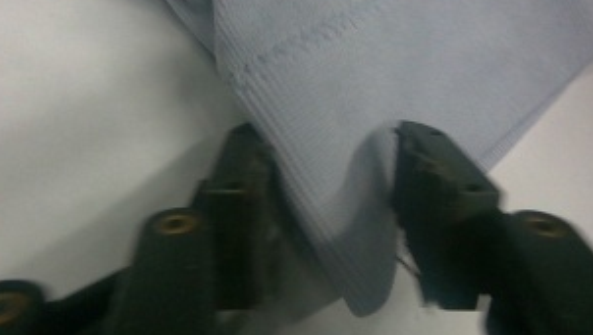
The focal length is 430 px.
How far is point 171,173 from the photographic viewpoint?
10.6 centimetres

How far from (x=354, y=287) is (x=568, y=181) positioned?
8.7 centimetres

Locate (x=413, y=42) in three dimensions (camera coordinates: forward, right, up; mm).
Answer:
(105, 29, 31)

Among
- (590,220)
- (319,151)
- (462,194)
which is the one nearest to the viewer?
(462,194)

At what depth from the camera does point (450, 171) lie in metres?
0.08

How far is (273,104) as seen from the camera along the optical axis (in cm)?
8.8

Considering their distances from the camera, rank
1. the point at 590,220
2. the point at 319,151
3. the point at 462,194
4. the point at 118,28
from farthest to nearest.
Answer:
1. the point at 590,220
2. the point at 118,28
3. the point at 319,151
4. the point at 462,194

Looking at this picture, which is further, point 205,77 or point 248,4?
point 205,77

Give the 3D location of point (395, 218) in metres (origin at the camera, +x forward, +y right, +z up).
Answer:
(0.098, 0.023, -0.012)

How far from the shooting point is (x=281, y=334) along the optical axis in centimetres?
10.3

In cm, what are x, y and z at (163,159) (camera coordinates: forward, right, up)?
(10.6, -3.3, 0.2)

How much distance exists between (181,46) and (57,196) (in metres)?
0.05

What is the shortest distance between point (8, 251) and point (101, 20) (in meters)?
0.06

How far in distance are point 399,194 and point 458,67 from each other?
0.04 metres

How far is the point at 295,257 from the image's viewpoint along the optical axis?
99 mm

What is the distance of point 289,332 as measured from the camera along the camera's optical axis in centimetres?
10.3

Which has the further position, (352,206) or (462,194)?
(352,206)

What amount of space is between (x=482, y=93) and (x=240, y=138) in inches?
2.80

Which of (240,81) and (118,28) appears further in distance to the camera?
(118,28)

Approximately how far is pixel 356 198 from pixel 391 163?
0.01 m

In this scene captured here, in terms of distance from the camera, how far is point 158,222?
0.215ft

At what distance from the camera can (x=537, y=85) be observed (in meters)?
0.13

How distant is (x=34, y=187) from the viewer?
0.319ft
